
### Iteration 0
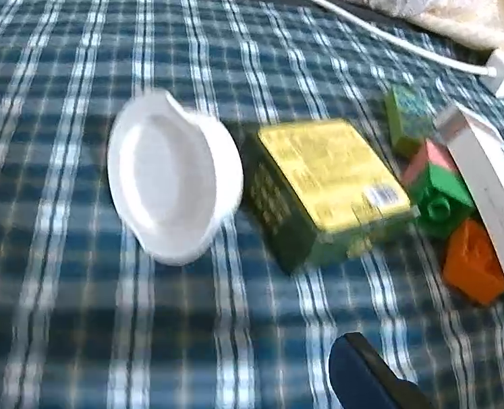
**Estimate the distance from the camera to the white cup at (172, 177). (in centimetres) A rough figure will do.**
approx. 16 cm


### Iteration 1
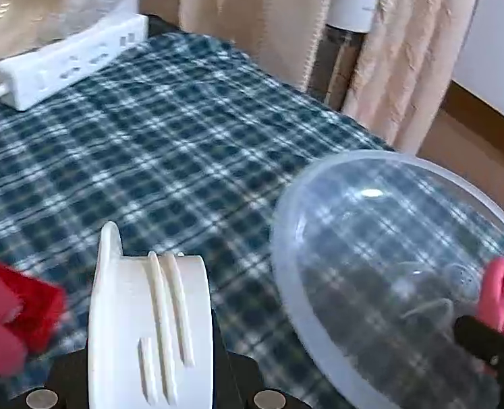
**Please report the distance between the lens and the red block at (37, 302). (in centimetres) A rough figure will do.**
approx. 18 cm

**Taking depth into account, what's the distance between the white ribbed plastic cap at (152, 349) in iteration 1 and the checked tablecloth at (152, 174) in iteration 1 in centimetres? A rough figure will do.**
approx. 23 cm

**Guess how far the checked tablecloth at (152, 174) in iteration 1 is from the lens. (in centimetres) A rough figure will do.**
approx. 30 cm


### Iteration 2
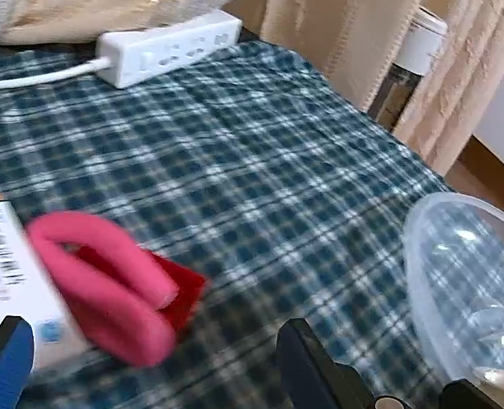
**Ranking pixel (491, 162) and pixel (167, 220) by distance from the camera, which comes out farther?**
pixel (491, 162)

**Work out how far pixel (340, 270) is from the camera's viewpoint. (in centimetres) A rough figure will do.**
approx. 27 cm

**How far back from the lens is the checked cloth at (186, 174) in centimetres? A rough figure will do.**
approx. 29 cm

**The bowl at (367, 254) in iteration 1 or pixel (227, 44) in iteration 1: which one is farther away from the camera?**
pixel (227, 44) in iteration 1


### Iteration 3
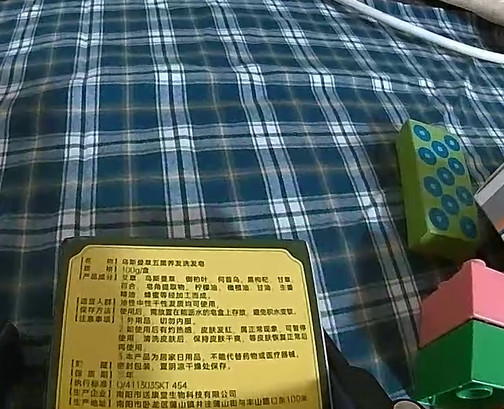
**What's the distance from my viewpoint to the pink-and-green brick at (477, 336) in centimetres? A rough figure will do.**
approx. 11 cm

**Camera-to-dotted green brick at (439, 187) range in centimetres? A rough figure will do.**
approx. 16 cm

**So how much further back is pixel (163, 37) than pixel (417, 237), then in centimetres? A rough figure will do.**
approx. 5 cm

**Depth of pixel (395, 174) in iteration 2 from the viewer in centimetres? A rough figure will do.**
approx. 39 cm

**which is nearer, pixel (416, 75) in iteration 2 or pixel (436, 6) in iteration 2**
pixel (416, 75) in iteration 2

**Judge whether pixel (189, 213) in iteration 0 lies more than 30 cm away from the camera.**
no

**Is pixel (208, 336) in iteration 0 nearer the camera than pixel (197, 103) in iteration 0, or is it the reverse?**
pixel (208, 336) in iteration 0

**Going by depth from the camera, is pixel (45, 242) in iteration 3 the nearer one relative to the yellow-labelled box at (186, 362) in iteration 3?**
no

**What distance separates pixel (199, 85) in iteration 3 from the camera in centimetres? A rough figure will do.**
approx. 19 cm

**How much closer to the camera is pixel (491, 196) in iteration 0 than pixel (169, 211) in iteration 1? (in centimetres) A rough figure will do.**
8 cm

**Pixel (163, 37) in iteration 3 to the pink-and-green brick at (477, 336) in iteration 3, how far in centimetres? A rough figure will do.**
approx. 20 cm

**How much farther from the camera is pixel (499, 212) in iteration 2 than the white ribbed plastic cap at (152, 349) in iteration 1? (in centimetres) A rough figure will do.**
27 cm

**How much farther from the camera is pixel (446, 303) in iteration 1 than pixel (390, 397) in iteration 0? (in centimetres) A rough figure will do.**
19 cm

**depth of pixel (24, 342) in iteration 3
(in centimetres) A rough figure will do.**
approx. 11 cm

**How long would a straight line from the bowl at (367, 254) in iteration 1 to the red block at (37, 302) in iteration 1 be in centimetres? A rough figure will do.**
approx. 21 cm

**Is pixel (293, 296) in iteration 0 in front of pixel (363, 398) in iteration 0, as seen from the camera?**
no

